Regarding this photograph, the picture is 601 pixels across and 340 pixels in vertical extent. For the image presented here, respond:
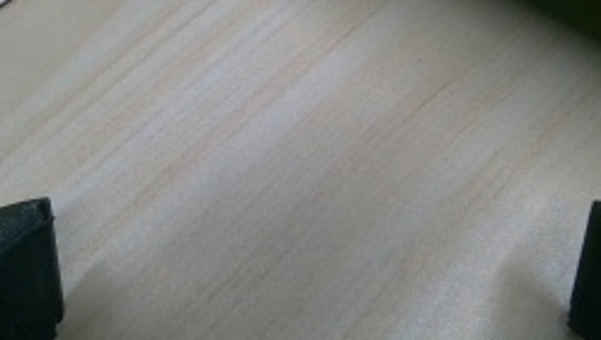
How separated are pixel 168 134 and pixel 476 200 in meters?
0.065

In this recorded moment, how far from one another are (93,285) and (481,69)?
0.096 metres

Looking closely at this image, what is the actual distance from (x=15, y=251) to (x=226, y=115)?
57 mm

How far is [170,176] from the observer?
0.107 meters

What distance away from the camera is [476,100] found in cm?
12.0

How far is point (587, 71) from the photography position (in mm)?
126

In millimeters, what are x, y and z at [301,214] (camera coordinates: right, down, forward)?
(0, 9, 105)

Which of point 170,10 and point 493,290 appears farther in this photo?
point 170,10

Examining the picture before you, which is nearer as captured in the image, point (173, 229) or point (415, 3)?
point (173, 229)

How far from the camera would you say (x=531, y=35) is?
0.427 ft

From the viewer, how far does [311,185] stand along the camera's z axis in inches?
4.26

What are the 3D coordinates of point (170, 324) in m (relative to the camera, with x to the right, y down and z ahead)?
(-0.024, 0.028, 0.094)

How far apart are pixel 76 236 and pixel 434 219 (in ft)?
0.232

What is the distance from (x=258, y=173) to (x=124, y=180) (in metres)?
0.027

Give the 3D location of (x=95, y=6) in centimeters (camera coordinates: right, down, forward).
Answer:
(-5.1, -4.0, 12.8)

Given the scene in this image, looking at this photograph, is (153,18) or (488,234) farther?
(153,18)

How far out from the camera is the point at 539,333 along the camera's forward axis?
0.097 m

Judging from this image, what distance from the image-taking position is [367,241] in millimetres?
103

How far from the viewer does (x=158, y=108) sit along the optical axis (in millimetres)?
115

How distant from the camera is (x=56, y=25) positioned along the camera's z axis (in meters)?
0.124

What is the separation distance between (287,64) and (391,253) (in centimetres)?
5.0
